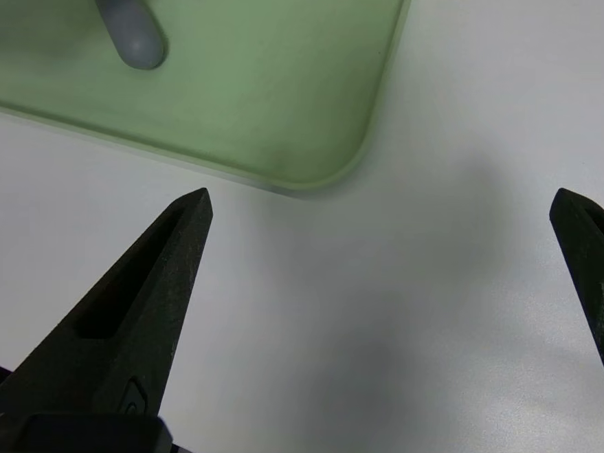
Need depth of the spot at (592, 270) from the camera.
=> about 9 cm
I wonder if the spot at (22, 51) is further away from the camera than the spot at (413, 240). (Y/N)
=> Y
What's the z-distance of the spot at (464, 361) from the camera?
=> about 20 cm
